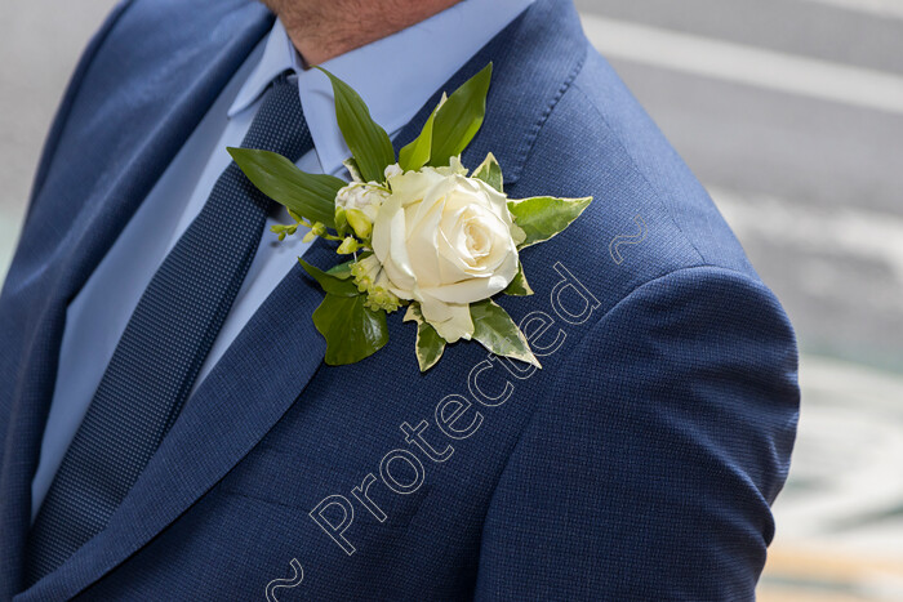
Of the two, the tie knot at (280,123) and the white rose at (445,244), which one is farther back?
tie knot
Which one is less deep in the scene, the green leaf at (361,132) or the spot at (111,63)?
green leaf at (361,132)
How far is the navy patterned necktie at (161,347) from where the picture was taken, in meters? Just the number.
0.636
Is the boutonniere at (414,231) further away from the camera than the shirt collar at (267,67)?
No.
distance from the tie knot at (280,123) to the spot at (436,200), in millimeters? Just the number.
118
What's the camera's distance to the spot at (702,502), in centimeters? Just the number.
57.1
